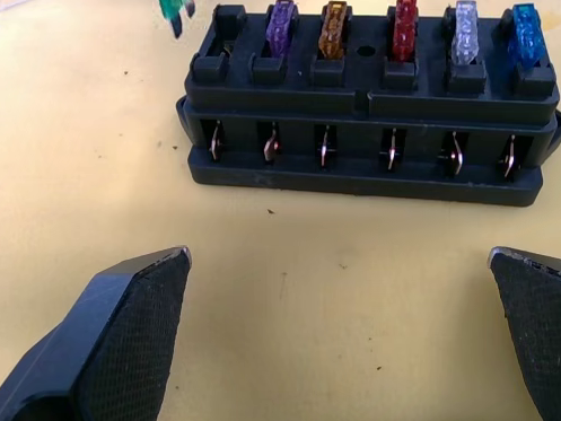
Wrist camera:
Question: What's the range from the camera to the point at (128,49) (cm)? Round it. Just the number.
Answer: 18

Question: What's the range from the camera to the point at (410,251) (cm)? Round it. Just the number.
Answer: 11

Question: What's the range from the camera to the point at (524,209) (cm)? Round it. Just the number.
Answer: 12

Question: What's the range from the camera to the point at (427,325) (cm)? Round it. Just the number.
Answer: 10

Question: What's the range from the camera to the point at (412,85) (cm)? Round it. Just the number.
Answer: 11

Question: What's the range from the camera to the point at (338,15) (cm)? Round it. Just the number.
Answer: 12

